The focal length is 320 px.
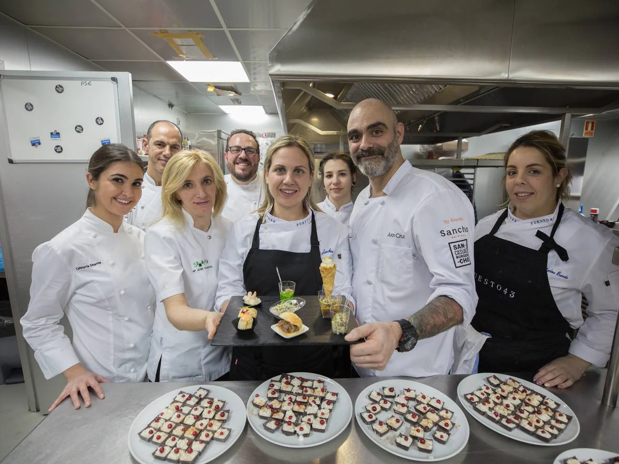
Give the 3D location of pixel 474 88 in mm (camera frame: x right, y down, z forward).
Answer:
(928, -803, 1775)

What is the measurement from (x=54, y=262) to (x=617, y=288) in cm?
269

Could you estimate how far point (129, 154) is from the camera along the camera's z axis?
172cm

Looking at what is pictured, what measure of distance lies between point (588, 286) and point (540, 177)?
59 centimetres

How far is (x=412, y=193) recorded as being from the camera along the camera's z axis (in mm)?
1618

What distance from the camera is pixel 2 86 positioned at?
2.43 meters

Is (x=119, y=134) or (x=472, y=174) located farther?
(x=472, y=174)

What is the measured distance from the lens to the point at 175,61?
4.32 metres

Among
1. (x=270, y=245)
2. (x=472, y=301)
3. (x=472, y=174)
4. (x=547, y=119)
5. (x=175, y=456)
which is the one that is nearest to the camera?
(x=175, y=456)

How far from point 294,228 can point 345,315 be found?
627mm

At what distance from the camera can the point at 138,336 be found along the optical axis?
67.7 inches

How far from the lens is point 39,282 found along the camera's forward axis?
150cm

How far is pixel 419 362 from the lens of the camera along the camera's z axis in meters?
1.61

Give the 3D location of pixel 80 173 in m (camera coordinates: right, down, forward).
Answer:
(-1.91, -0.49, 2.63)

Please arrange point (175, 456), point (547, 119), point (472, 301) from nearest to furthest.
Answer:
point (175, 456)
point (472, 301)
point (547, 119)

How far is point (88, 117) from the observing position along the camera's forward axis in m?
2.52

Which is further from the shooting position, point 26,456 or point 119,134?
point 119,134

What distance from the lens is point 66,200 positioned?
265 centimetres

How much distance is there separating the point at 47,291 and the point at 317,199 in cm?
373

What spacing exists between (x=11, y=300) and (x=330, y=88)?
10.2 ft

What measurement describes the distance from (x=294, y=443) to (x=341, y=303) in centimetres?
60

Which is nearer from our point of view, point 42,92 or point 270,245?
point 270,245

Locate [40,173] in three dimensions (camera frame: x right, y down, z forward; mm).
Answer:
(-2206, -479, 2573)
